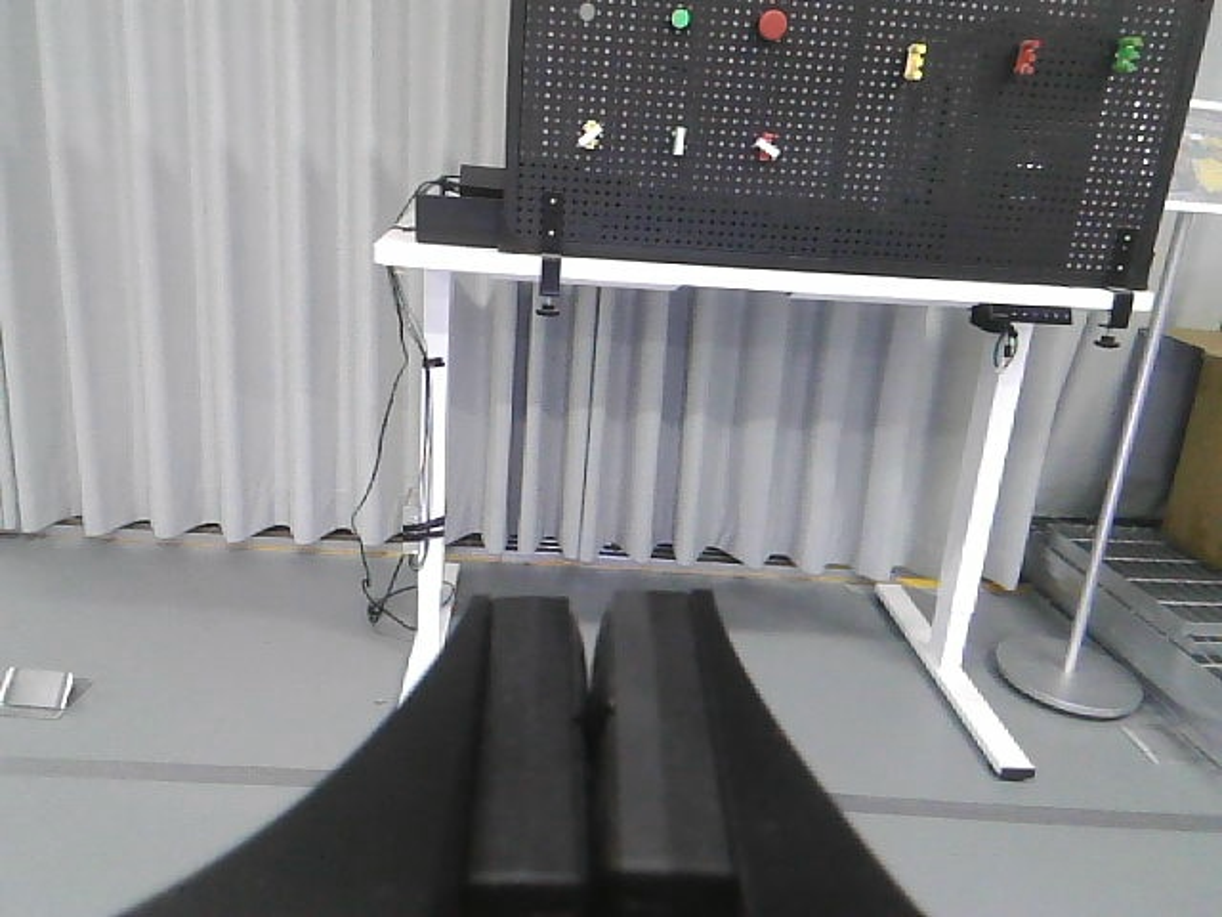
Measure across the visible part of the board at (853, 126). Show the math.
Actual size ≈ 97.8 cm
Edges: (507, 106), (1178, 146)
Size in the image = sqrt((1178 - 507)^2 + (146 - 106)^2) = 672 px
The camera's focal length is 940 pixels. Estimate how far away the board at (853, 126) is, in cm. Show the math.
Distance = focal length * actual size / size in the image = 940 * 97.8 / 672 = 136.8 cm
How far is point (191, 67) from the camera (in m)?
1.955
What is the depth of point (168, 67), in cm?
198.2
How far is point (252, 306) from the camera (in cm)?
211.1
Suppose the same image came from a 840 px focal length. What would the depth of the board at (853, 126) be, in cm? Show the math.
Distance = focal length * actual size / size in the image = 840 * 97.8 / 672 = 122.2 cm
